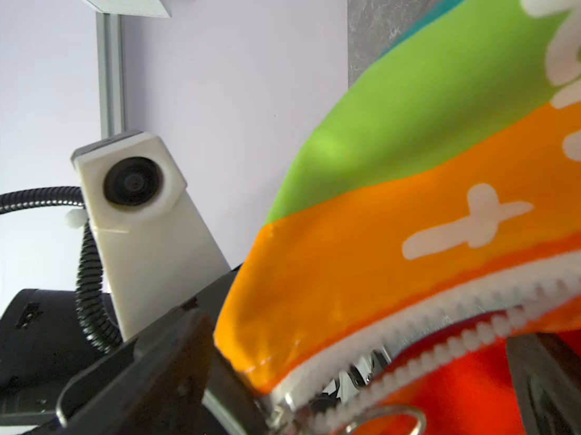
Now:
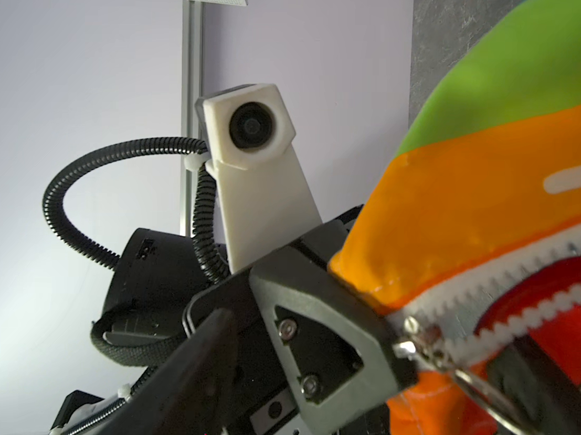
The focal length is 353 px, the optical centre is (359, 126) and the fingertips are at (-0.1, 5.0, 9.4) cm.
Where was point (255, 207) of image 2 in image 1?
[145, 268]
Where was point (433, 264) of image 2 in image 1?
[300, 341]
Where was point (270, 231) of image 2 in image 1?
[164, 291]
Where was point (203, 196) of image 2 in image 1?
[88, 258]
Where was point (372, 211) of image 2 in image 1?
[242, 286]
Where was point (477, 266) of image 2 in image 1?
[333, 345]
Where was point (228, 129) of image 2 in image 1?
[102, 190]
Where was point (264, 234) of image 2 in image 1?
[158, 295]
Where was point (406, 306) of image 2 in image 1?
[274, 390]
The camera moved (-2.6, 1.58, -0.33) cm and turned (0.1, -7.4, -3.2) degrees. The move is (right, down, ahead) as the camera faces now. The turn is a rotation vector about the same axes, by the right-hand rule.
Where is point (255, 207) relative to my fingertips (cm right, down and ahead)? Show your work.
In image 1: (145, 268)
Lens distortion: small
With the camera's turn undone = (145, 268) rotated by (-0.1, 7.4, 3.2) degrees = (196, 249)
Shift in x = 196 - 255 = -59 px
Pixels from centre = 196 - 359 = -163 px
Depth = (focal length × move right - pixels from centre × move ahead) / shift = (353 × (-2.6) - (-163) × (-0.33)) / (-59) = (-917.8 - 53.79) / (-59) = -971.59 / (-59) = 16.5 cm
Right of the camera ≈ -4.8 cm
Down from the camera ≈ 3.6 cm
From the fingertips = (right, down, depth) - fingertips = (-4.8, 3.6, 16.5) - (-0.1, 5.0, 9.4) = (-4.7, -1.4, 7.1) cm
Between the fingers? no
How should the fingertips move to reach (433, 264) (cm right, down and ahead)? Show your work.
In image 1: (300, 341)
Lens distortion: small
With the camera's turn undone = (300, 341) rotated by (-0.1, 7.4, 3.2) degrees = (334, 336)
Shift in x = 334 - 433 = -99 px
Pixels from centre = 334 - 359 = -25 px
Depth = (focal length × move right - pixels from centre × move ahead) / shift = (353 × (-2.6) - (-25) × (-0.33)) / (-99) = (-917.8 - 8.25) / (-99) = -926.05 / (-99) = 9.4 cm
Right of the camera ≈ 2.0 cm
Down from the camera ≈ 3.4 cm
From the fingertips = (right, down, depth) - fingertips = (2.0, 3.4, 9.4) - (-0.1, 5.0, 9.4) = (2.1, -1.6, 0.0) cm
Between the fingers? maybe
